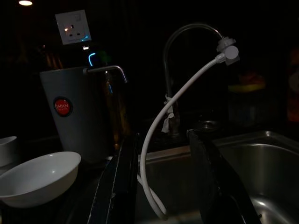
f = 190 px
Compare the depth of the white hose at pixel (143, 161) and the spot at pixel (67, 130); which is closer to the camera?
The white hose at pixel (143, 161).
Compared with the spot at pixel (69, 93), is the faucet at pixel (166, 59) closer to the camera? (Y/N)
N.
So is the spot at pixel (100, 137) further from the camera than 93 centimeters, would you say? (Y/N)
N.
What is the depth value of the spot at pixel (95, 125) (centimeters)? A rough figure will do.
47 centimeters.
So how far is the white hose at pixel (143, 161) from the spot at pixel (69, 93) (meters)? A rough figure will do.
0.22 meters.
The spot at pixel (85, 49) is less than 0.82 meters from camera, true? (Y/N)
Y.
